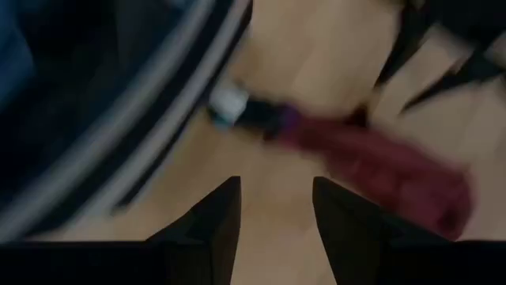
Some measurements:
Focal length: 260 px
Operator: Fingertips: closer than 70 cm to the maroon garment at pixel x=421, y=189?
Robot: Yes.
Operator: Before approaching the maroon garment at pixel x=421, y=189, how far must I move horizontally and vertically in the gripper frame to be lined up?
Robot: 19.3 cm to the right; 10.2 cm down.
